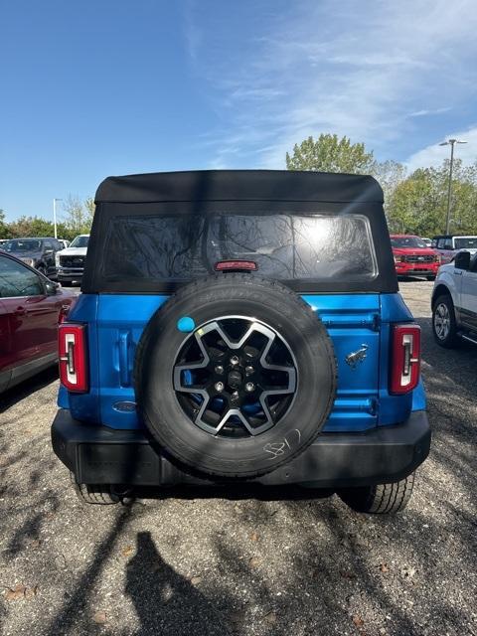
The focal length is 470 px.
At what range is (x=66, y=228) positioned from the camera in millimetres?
60281

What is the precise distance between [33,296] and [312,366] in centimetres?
385

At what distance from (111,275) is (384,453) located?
1.65 meters

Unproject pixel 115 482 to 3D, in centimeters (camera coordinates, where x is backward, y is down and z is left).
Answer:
(-236, 83, 62)

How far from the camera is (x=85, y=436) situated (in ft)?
7.75

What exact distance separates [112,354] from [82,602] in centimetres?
116

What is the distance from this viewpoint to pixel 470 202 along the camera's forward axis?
155 feet

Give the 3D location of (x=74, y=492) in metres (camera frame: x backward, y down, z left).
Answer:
(-3.14, 1.17, 1.11)

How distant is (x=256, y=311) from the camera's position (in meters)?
2.12

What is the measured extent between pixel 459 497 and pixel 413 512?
14.6 inches

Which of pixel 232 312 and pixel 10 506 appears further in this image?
pixel 10 506

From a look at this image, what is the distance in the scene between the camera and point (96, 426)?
8.05 ft

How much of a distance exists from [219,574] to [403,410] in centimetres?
126

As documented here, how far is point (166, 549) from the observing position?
100.0 inches

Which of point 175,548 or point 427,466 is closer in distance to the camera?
point 175,548

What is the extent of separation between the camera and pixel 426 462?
3529 millimetres

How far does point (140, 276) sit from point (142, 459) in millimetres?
930

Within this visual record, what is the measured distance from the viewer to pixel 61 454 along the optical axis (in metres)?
2.40

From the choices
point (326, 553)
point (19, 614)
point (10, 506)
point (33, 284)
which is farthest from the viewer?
point (33, 284)

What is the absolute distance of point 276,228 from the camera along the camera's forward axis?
249 cm

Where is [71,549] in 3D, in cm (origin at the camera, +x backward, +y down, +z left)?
(-255, 127, 92)

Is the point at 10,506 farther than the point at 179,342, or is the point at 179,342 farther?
the point at 10,506

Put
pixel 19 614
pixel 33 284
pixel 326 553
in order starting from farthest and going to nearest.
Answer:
pixel 33 284
pixel 326 553
pixel 19 614
